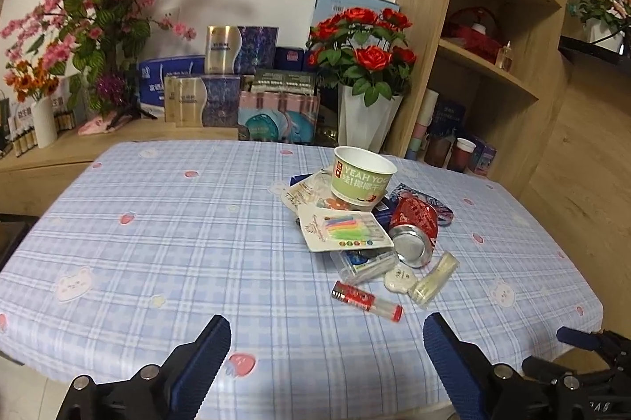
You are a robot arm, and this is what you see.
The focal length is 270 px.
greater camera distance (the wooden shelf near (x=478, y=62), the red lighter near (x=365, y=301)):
wooden shelf
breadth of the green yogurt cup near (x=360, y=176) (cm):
7.3
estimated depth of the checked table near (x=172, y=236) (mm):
333
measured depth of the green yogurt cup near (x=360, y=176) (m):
0.321
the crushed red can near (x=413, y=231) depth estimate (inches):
13.4
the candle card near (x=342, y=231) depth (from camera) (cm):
31.0
